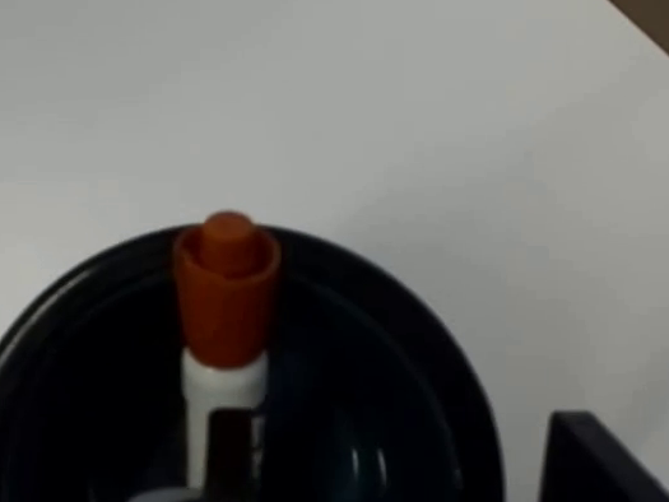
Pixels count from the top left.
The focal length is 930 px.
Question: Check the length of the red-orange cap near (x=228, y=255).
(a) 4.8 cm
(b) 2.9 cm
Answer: b

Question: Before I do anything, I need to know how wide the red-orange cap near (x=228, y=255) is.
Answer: 1.7 cm

